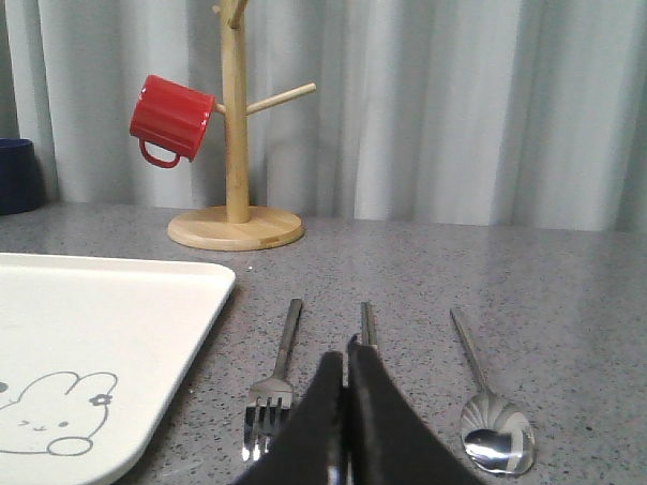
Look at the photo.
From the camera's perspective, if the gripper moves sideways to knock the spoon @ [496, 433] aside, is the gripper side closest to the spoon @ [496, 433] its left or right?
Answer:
right
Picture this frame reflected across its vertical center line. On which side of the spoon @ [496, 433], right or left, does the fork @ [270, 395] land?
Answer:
right
